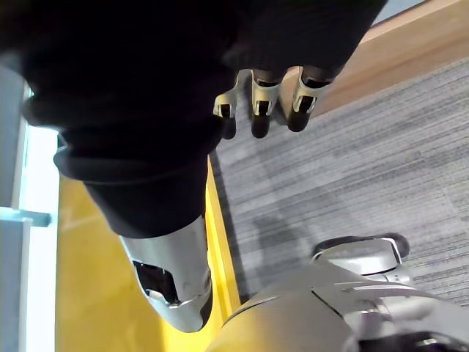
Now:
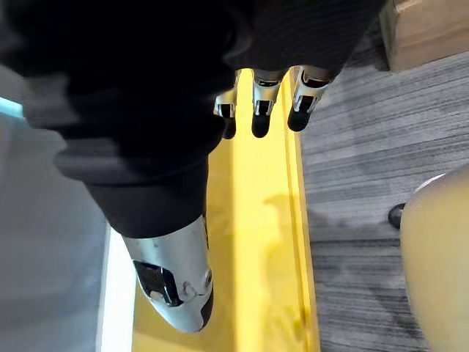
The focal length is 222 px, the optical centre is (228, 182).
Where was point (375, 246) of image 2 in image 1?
hidden
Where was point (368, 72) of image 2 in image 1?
[273, 126]
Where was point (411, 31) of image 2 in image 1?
[293, 96]
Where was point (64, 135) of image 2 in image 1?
on the gripper
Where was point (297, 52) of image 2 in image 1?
on the gripper
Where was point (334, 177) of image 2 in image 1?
[261, 224]
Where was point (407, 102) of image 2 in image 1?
[307, 150]
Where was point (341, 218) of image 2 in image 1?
[274, 264]
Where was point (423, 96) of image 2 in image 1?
[319, 144]
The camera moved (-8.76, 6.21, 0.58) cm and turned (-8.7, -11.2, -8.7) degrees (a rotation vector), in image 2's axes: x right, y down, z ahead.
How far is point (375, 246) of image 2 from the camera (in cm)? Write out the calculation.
Same point in image 1: hidden, so can't triangulate
Estimated depth ≈ 53.5 cm
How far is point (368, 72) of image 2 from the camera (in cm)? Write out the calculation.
Same point in image 1: (273, 126)
Lens distortion: small
Corrected for the turn = (273, 126) rotated by (8.7, 11.2, 8.7) degrees = (336, 95)
Shift in x = 336 - 368 = -32 px
Pixels from centre = 336 - 228 = 108 px
Depth = (focal length · move right - pixels from centre · move ahead) / shift = (222 · (-8.76) - 108 · 0.58) / (-32) = (-1944.72 - 62.64) / (-32) = -2007.36 / (-32) = 62.7 cm
